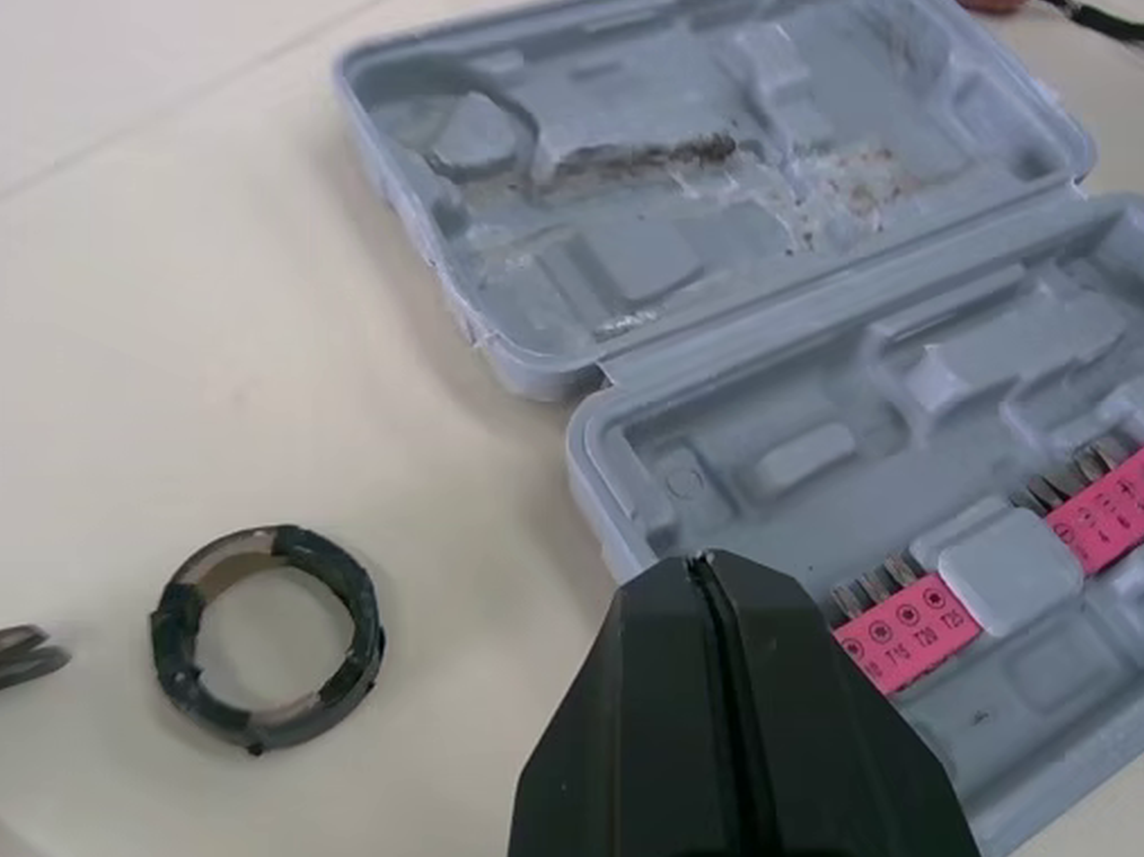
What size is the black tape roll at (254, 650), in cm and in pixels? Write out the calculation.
Real size ≈ 4.4 cm
Opposite edges: (189, 716), (348, 556)
Apparent size = sqrt((348 - 189)^2 + (716 - 556)^2) = 226 px
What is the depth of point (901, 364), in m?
0.232
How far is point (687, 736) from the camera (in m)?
0.065
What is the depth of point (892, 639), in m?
0.186
